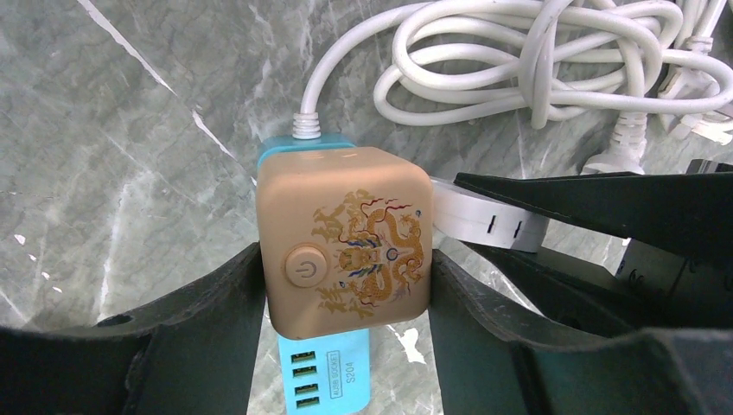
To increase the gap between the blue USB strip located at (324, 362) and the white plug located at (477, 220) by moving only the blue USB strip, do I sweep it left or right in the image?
left
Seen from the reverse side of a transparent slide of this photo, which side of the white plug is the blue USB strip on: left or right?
right
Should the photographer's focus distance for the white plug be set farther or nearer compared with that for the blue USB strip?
nearer
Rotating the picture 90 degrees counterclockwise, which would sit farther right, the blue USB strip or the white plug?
the blue USB strip
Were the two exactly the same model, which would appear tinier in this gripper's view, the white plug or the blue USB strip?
the blue USB strip
